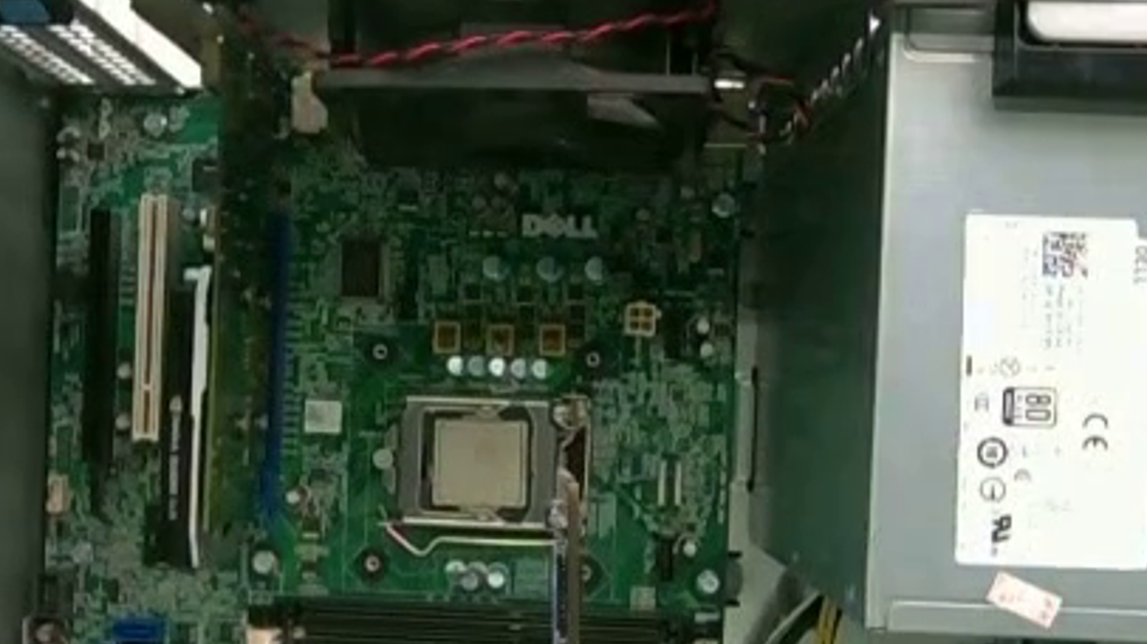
Edge to edge, how wide is the CPU socket? Use cm. Digits only.
5.4
The CPU socket — depth? Use cm. Digits only.
38.8
